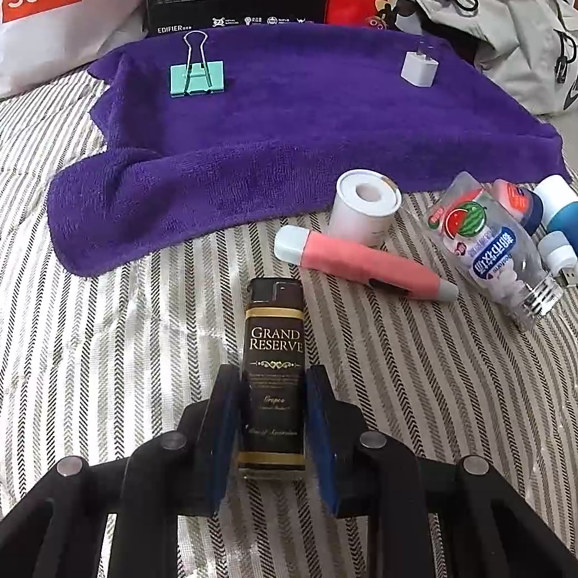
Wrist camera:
The white charger and the tape roll: which of them is farther from the lens?
Answer:
the white charger
How far off is the pink tube from whoever took this picture? Round it. Write numbers in words.
Answer:
fourteen centimetres
Please report the distance between the lens and the green binder clip. Round it. Write numbers in words.
Answer:
twenty-two centimetres
How wide is the tape roll where the fingers would close on it? Round it. Write numbers in words.
Answer:
three centimetres
